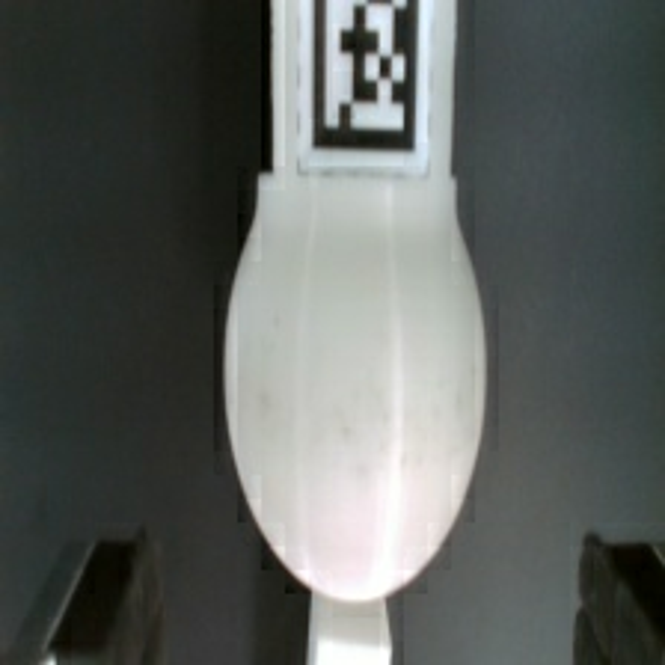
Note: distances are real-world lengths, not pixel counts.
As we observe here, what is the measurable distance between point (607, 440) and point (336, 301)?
0.118 meters

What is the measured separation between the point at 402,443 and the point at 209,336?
0.076 m

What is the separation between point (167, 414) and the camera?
0.145 meters

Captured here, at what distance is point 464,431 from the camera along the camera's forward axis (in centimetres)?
9.1

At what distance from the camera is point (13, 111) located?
0.414ft

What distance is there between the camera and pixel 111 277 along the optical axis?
0.136m

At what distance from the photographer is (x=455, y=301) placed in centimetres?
9.0

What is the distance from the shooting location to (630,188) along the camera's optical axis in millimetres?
141

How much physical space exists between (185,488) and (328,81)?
0.312ft

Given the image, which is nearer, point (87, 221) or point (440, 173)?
point (440, 173)

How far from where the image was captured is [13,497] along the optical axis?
0.147 meters

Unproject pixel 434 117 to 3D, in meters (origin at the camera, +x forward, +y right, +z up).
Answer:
(0.090, 0.019, 0.023)

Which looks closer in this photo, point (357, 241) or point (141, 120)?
point (357, 241)

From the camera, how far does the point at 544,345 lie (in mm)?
148

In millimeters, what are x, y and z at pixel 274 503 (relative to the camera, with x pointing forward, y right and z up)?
(92, -12, -20)

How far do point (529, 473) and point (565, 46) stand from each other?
0.249 ft

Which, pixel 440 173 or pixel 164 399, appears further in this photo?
pixel 164 399

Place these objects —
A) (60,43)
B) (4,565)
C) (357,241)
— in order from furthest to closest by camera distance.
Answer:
(4,565) → (60,43) → (357,241)

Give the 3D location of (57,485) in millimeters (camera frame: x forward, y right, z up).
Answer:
(147, -87, -28)

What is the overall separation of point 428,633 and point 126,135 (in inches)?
5.23

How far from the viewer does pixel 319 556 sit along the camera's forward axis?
0.092 meters

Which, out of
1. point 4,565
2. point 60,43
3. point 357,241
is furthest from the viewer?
point 4,565

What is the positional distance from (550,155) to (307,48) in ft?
0.279
